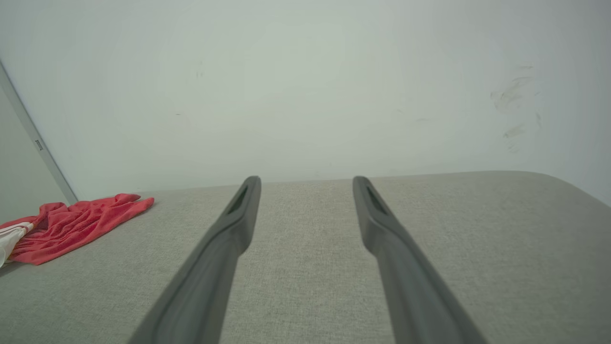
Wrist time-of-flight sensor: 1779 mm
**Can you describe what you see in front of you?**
I see a mostly empty grey surface in front of a pale wall that has some faint smudges on its right side. A crumpled red cloth with a white part lies at the left edge. My two gripper fingers reach into view from the bottom.

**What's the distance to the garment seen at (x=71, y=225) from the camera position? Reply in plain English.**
Maybe 16.4 in.

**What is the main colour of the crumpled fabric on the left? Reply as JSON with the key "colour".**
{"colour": "red"}

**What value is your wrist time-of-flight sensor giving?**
1779 mm

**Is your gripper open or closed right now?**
It's open.

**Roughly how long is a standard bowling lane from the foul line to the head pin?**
About 18 metres (60 feet)

